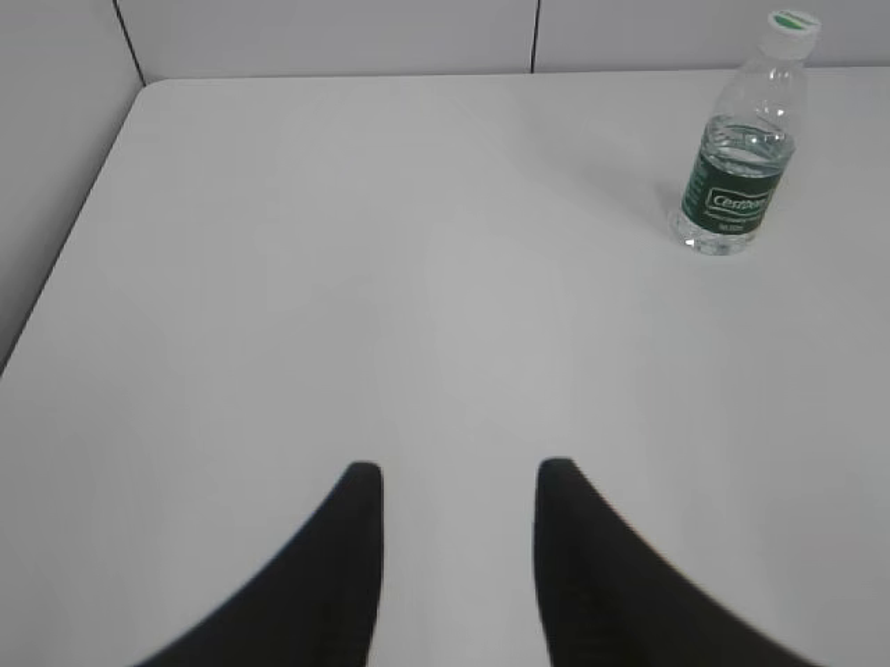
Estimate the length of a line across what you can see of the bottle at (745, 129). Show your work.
Real span: about 5.7 cm
Opposite edges: (712, 115), (793, 149)
Span in pixels = sqrt((793 - 712)^2 + (149 - 115)^2) = 88 px
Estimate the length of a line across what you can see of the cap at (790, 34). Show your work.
Real span: about 2.7 cm
Opposite edges: (769, 28), (814, 42)
Span in pixels = sqrt((814 - 769)^2 + (42 - 28)^2) = 47 px
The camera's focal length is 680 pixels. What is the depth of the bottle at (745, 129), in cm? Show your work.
Depth = focal length * real span / span in pixels = 680 * 5.7 / 88 = 44.0 cm
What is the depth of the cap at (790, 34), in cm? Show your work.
Depth = focal length * real span / span in pixels = 680 * 2.7 / 47 = 39.1 cm
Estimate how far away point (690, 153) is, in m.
0.615
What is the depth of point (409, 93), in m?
0.680
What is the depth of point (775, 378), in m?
0.441
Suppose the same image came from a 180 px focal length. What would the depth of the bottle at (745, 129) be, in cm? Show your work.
Depth = focal length * real span / span in pixels = 180 * 5.7 / 88 = 11.7 cm
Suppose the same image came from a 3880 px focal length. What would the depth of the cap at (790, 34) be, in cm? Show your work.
Depth = focal length * real span / span in pixels = 3880 * 2.7 / 47 = 222.9 cm
